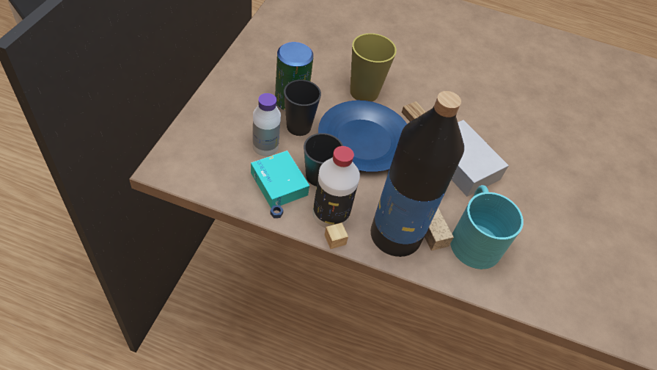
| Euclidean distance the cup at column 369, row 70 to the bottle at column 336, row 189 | 306 mm |
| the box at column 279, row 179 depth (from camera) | 935 mm |
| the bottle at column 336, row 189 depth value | 836 mm |
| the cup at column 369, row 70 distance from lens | 1038 mm |
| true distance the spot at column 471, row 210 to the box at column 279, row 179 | 323 mm |
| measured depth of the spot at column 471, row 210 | 915 mm |
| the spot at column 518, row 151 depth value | 1082 mm |
